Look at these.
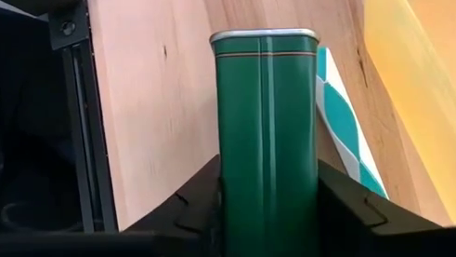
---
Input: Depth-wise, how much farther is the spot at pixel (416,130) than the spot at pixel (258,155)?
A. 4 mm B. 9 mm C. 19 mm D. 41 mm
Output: D.
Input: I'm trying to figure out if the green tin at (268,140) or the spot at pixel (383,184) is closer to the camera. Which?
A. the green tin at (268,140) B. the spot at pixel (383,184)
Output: A.
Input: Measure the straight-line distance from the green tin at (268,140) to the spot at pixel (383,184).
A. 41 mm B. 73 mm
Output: B.
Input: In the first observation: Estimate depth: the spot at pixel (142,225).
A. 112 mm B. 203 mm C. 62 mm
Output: C.
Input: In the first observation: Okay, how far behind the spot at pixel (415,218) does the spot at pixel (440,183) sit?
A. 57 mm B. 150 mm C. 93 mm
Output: A.
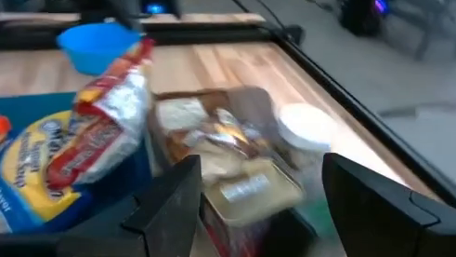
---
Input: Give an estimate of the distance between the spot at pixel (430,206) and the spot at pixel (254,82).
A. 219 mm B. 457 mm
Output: B.
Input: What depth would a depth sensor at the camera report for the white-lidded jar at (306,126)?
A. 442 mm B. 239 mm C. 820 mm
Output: B.
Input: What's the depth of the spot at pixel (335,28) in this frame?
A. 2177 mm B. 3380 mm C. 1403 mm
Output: B.
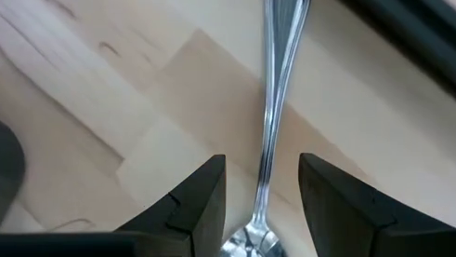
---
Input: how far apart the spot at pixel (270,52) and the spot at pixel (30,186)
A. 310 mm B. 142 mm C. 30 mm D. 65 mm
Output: B.
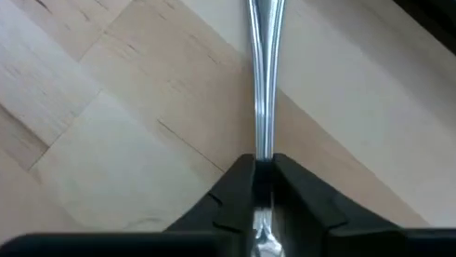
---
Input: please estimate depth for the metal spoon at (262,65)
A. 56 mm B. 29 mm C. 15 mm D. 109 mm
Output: D.
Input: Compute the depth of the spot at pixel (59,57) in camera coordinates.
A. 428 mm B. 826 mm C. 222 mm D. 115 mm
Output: D.
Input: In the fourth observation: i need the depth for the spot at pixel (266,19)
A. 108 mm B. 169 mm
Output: A.
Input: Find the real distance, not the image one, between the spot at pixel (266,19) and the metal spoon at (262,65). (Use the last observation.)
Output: 17 mm.
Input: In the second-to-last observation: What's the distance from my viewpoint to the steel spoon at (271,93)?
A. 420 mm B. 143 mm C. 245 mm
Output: B.
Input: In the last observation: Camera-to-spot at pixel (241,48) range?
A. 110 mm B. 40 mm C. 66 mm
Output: A.
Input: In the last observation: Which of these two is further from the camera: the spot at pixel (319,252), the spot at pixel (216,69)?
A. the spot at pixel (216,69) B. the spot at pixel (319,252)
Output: A.
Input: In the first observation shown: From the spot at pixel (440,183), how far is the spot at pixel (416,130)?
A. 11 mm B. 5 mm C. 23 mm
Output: C.
